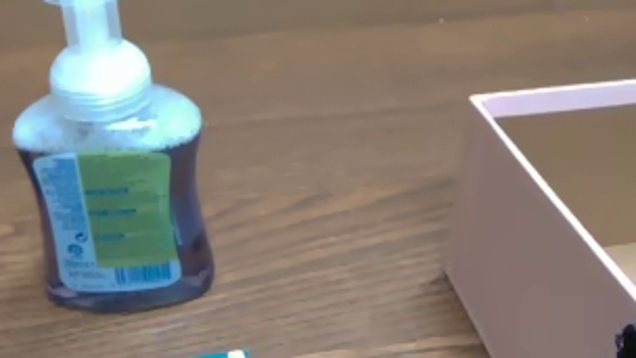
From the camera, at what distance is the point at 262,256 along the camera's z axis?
0.371m

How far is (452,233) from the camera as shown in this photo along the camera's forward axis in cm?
34.5

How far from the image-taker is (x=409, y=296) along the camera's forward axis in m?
0.349

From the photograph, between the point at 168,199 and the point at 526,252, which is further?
the point at 168,199

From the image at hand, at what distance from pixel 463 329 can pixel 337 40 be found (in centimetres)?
33.4

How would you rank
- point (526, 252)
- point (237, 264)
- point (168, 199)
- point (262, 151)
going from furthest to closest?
1. point (262, 151)
2. point (237, 264)
3. point (168, 199)
4. point (526, 252)

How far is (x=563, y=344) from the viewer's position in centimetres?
25.1

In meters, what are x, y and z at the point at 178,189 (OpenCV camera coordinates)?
(-0.061, 0.004, 0.299)

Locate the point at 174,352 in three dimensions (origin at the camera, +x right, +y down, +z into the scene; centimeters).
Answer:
(-6.6, 7.9, 31.7)

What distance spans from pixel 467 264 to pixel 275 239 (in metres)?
0.108

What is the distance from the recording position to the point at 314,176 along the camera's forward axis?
43.2cm

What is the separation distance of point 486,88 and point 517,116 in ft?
0.754

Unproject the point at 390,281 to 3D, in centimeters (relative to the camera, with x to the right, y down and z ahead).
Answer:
(3.6, 5.2, 35.7)

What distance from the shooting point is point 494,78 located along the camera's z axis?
21.46 inches

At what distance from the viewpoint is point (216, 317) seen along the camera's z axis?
0.335 meters

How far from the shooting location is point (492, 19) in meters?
0.644

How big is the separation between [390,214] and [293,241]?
6.1 cm

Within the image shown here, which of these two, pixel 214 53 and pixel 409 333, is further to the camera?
pixel 214 53

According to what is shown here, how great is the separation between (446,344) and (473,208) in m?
0.065

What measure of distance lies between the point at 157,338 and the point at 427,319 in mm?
128

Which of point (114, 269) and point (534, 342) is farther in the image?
point (114, 269)

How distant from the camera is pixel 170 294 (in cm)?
33.3

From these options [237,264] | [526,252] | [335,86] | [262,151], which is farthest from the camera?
[335,86]
